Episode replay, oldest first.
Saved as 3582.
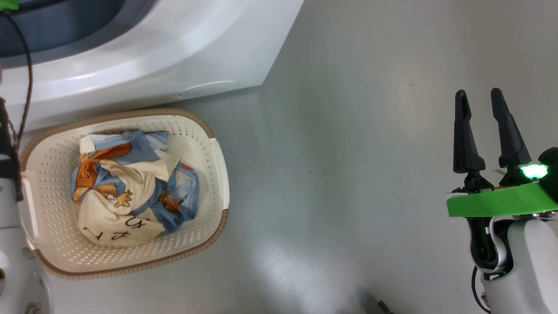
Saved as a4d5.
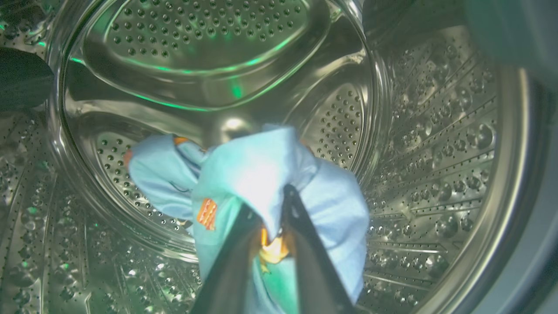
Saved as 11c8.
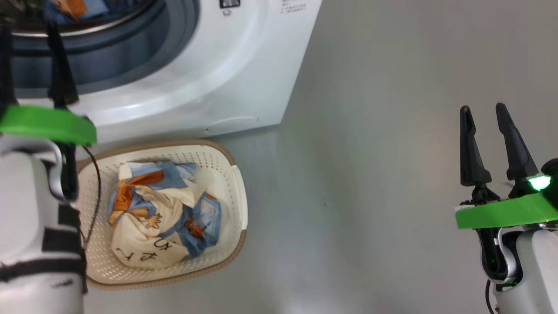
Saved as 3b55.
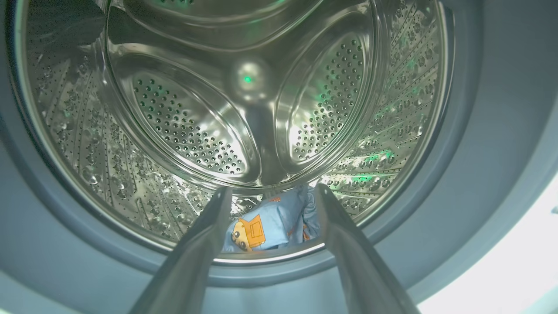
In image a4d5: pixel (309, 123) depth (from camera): 0.358 m
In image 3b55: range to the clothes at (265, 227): 0.295 m
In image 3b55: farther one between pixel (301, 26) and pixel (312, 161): pixel (312, 161)
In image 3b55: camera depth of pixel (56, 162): 0.152 m
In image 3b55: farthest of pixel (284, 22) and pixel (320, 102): pixel (320, 102)
